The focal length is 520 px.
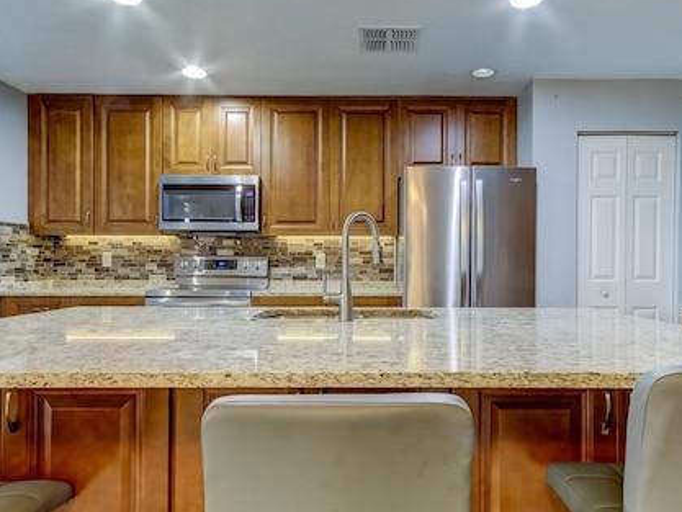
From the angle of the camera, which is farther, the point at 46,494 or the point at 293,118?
the point at 293,118

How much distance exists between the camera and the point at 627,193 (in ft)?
11.9

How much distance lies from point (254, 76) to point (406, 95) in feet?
3.58

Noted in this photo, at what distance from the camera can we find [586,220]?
360cm

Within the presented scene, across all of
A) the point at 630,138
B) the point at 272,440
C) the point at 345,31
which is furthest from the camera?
the point at 630,138

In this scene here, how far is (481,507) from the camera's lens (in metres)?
1.19

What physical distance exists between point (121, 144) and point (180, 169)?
46cm

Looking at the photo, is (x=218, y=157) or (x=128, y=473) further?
(x=218, y=157)

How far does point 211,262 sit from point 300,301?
0.88 metres

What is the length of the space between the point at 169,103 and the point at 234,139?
0.54m

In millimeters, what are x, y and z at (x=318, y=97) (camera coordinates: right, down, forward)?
(-172, -1143, 3773)

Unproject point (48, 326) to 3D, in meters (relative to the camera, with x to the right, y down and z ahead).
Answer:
(-0.87, 0.21, 1.50)

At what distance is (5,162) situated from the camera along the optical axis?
3.49 m

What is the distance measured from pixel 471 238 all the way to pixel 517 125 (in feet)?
3.43

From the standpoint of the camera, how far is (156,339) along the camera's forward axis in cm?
127

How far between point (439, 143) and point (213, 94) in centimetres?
166

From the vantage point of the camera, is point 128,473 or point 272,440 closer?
point 272,440

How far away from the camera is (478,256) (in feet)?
10.9

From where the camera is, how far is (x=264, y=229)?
3784 millimetres

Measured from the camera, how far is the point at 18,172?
3617mm

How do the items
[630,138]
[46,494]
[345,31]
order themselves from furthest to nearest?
1. [630,138]
2. [345,31]
3. [46,494]

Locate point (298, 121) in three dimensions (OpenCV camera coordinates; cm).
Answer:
(-32, -97, 379)

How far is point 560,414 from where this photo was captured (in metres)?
1.21
